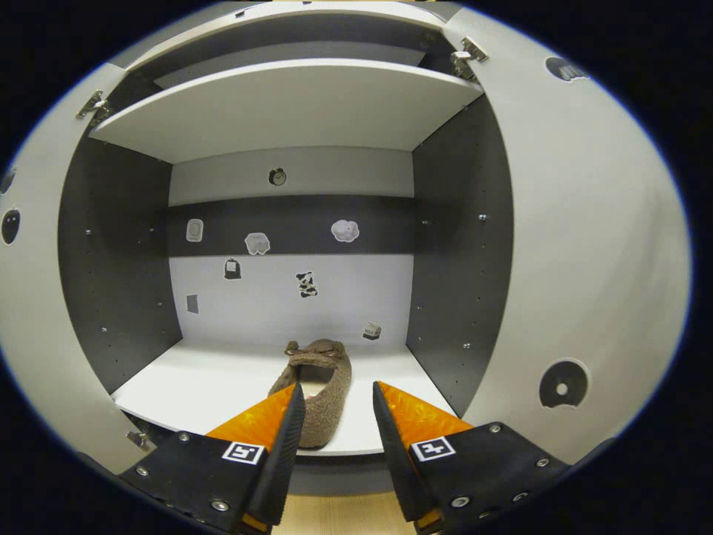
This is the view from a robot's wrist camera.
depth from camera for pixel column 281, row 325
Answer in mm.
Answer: Depth: 442 millimetres.
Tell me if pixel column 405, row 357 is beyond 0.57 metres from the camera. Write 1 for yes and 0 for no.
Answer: 0
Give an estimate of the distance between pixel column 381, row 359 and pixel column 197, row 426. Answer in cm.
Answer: That's roughly 34.2 centimetres.
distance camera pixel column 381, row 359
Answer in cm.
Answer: The depth is 41.8 centimetres.
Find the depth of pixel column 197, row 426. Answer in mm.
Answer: Estimated at 180 millimetres.
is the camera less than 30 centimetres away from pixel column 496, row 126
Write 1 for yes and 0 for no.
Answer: 1
